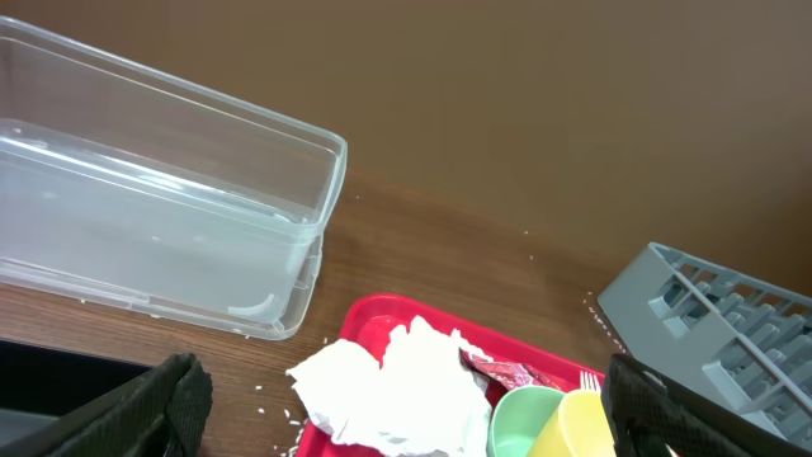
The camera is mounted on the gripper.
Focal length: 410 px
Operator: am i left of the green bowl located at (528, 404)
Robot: Yes.
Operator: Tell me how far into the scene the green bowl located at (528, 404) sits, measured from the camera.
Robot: 29.7 cm.
